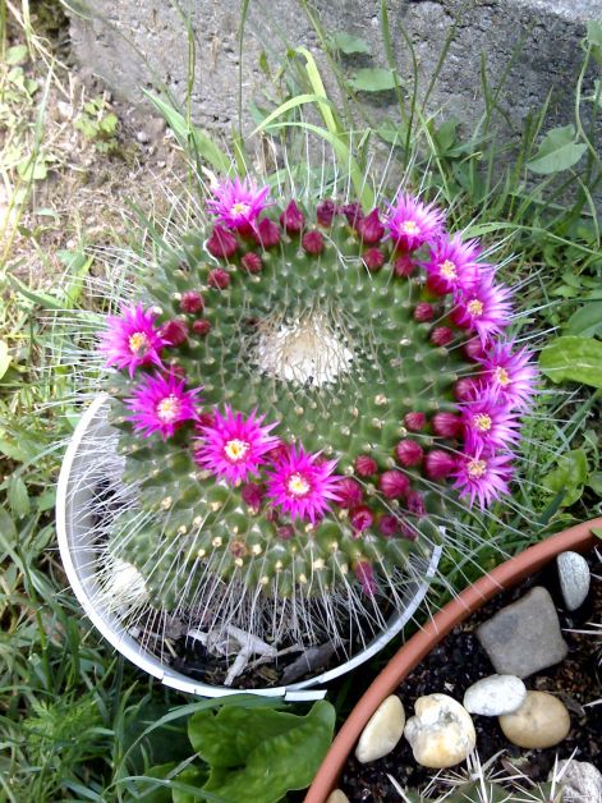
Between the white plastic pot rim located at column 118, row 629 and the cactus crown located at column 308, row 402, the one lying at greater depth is the white plastic pot rim.
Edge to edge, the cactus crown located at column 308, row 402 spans 13 centimeters.
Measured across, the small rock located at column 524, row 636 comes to 3 centimeters.
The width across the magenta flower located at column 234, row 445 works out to 3 centimeters.
